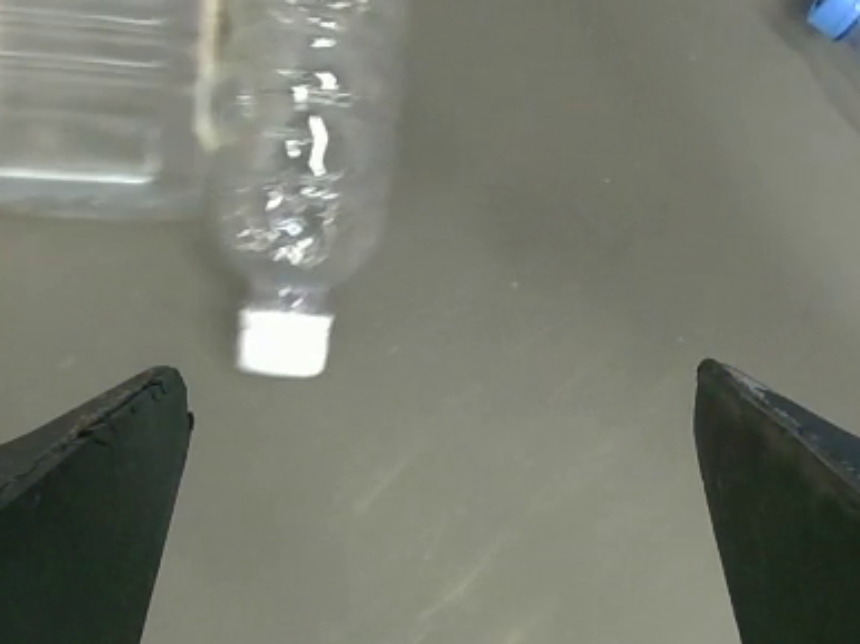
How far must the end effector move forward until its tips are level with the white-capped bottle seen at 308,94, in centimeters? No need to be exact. 15
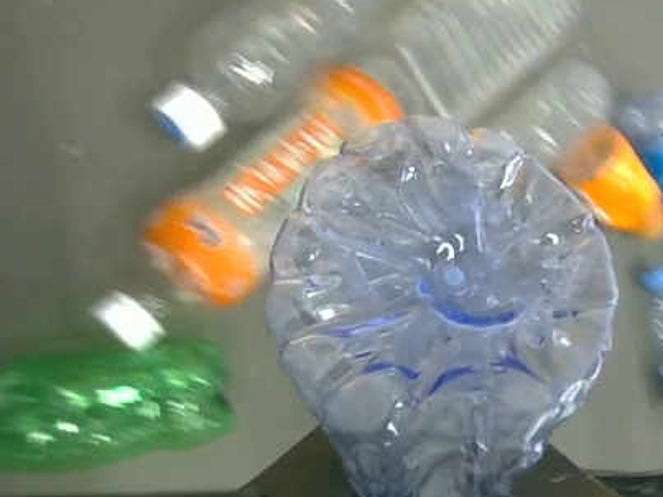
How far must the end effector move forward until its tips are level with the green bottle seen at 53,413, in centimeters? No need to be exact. 7
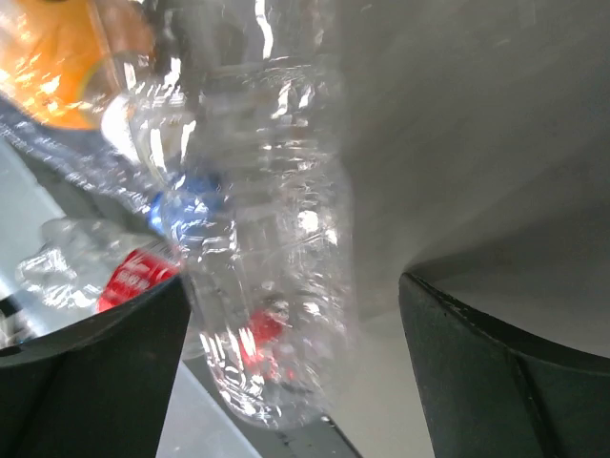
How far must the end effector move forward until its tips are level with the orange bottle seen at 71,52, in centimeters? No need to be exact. 5
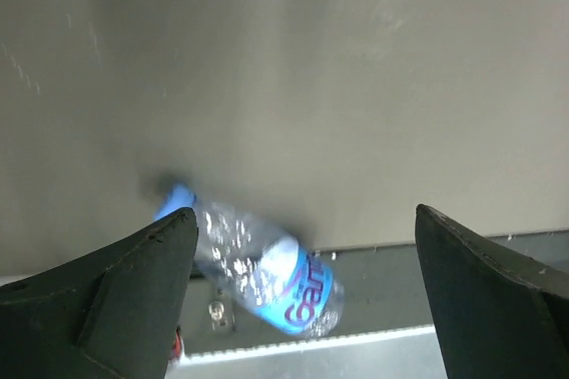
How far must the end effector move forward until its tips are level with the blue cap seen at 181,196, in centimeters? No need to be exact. 9
